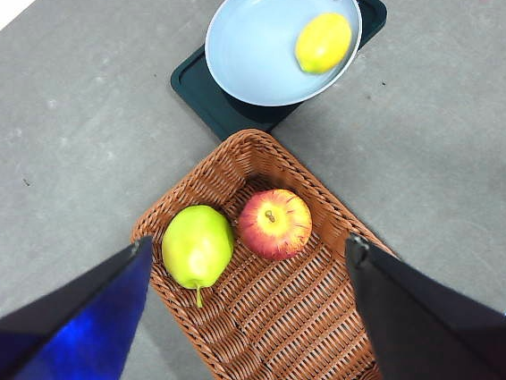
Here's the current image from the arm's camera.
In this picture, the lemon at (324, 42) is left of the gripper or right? right
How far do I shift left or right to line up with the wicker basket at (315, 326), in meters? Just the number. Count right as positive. 0.067
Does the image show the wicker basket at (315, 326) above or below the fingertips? below
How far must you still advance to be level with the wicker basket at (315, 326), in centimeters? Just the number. 22.1
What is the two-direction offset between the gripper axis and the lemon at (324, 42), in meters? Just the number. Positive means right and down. (0.089, -0.040)
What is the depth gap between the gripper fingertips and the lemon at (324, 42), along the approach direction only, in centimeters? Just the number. 39.2
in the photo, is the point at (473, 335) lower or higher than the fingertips lower
